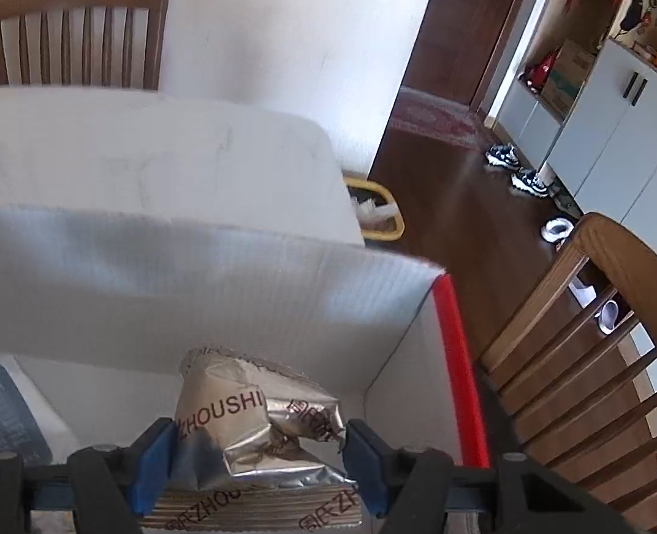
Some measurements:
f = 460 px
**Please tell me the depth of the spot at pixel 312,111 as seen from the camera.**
around 1174 millimeters

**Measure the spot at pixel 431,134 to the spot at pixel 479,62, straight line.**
around 791 millimeters

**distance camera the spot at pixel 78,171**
around 347 millimeters

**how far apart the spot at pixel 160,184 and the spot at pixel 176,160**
around 39 millimeters

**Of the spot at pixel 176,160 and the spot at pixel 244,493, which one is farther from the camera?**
the spot at pixel 176,160

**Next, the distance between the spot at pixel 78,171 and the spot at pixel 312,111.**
around 907 millimeters

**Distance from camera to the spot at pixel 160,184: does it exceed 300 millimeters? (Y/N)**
Y

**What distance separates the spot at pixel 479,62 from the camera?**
around 2627 millimeters

